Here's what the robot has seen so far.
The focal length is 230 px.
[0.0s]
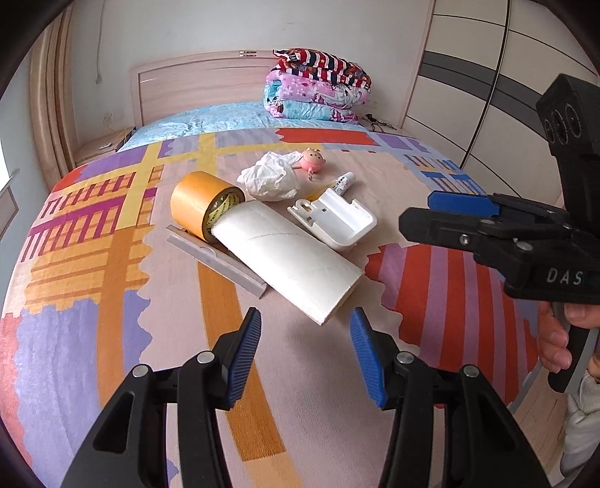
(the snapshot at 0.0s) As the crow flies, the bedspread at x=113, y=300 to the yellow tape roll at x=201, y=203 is 10.2 centimeters.
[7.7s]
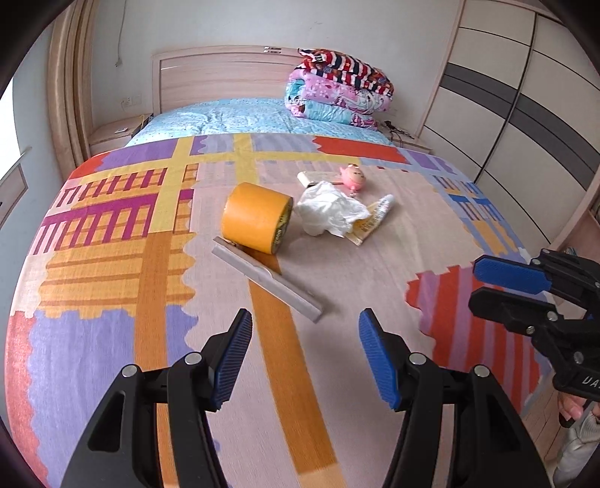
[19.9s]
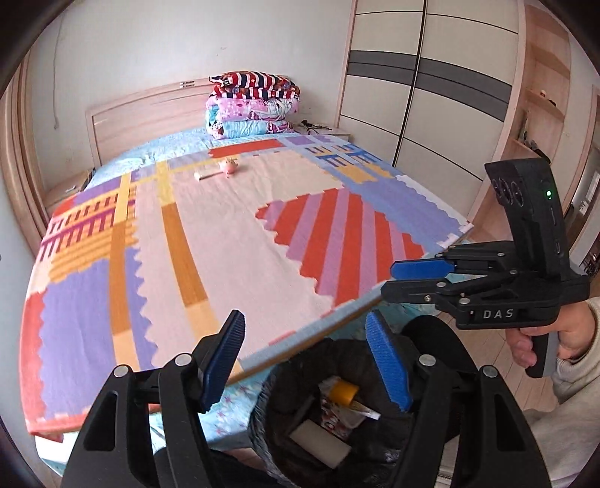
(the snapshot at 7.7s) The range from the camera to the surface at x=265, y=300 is 15.9 centimeters.
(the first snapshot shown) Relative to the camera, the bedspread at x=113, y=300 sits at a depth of 12.5 centimeters.
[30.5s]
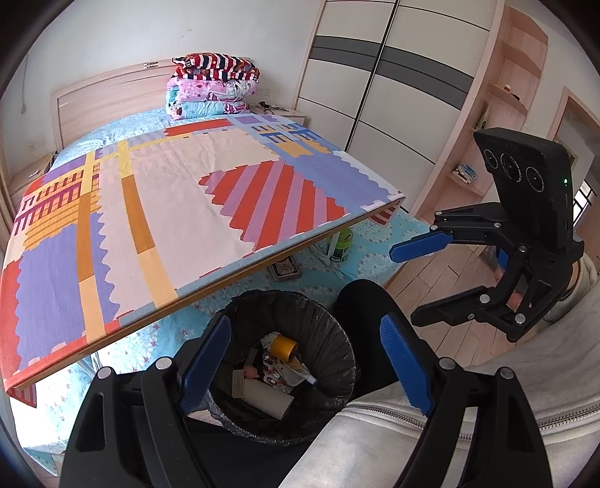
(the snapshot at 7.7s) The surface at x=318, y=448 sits 10.2 centimeters from the camera.
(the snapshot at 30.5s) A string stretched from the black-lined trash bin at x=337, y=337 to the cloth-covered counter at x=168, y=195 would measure 35.0 centimeters.
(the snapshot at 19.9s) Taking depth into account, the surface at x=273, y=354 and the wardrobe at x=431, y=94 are 204.2 centimeters apart.
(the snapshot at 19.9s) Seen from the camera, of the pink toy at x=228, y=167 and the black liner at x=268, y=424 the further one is the pink toy.
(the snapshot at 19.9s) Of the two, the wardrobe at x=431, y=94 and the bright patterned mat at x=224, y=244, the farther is the wardrobe.
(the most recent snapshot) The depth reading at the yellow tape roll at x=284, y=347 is 42.0 centimeters.
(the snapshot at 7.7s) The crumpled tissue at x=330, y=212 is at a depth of 18.5 centimeters.
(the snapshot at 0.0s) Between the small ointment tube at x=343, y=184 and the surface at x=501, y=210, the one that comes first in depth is the surface at x=501, y=210.
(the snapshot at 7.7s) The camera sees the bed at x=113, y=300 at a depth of 12.7 centimeters.
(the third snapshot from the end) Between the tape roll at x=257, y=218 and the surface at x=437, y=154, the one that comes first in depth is the tape roll at x=257, y=218.
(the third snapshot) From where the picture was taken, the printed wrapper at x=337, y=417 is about 34.9 centimeters away.
